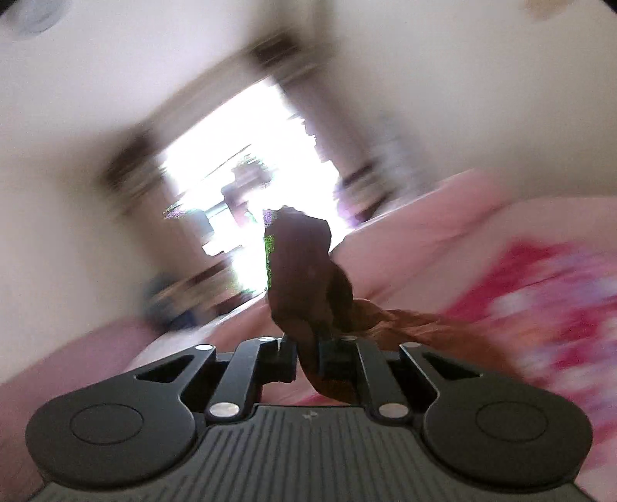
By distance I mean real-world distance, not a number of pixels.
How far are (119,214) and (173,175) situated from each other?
35.62 inches

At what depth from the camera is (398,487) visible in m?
0.035

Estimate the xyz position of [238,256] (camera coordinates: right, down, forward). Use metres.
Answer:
(-0.678, -0.016, 2.758)

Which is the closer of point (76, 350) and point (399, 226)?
point (399, 226)

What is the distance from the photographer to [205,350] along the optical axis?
0.084 metres

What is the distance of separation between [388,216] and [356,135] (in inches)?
75.24

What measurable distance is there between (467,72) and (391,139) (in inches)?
47.47

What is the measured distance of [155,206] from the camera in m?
2.572

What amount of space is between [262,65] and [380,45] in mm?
1362

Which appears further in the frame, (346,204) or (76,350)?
(346,204)

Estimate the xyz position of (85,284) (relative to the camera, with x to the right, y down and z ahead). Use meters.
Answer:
(-1.967, 0.234, 1.977)

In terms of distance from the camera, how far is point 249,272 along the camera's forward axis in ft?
9.119

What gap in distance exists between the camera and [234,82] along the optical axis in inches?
97.24

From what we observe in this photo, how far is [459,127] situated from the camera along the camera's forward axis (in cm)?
148.5

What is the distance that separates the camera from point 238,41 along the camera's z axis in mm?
2174

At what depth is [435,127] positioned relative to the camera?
1757 mm
